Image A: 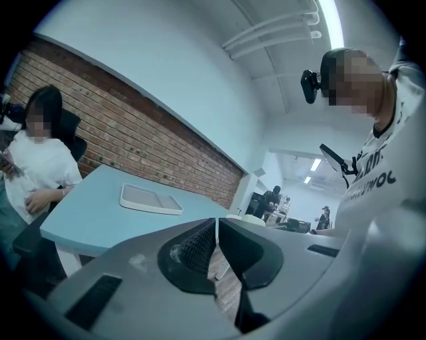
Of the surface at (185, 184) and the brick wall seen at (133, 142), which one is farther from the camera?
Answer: That would be the surface at (185, 184).
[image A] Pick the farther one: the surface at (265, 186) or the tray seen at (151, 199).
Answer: The farther one is the surface at (265, 186).
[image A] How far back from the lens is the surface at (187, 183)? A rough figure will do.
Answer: It's roughly 4 ft from the lens.
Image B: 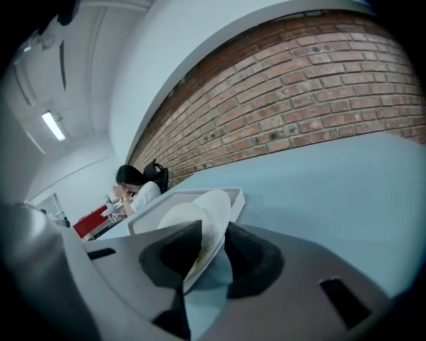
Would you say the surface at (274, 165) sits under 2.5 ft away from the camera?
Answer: Yes
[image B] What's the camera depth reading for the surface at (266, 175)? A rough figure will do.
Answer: Approximately 1 ft.
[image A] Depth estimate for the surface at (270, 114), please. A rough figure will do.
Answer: The surface at (270, 114) sits about 7 ft away.
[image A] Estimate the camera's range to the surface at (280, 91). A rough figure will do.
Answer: 5 ft or so.
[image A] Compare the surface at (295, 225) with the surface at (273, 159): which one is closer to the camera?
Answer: The surface at (295, 225) is the nearer one.
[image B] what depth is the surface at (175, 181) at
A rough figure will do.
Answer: The camera is 4 ft from the surface at (175, 181).
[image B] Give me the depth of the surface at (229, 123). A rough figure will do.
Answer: It's about 2 ft away.
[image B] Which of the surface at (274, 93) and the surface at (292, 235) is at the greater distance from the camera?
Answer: The surface at (274, 93) is further away.
